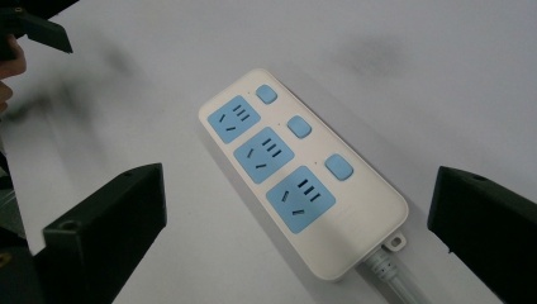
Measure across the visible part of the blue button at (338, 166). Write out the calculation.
Physical size ≈ 1.7 cm
Edge pixels: (329, 157), (348, 176)
Size in the image = √((348 - 329)² + (176 - 157)²) = 27 px
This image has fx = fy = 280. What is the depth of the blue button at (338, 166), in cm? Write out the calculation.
Distance from the camera = focal length × physical size / size in the image = 280 × 1.7 / 27 = 17.6 cm
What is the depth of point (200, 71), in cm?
29.5
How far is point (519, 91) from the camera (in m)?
0.204
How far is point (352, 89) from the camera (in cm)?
24.0
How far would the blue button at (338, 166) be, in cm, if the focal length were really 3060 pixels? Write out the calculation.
Distance from the camera = focal length × physical size / size in the image = 3060 × 1.7 / 27 = 192.7 cm
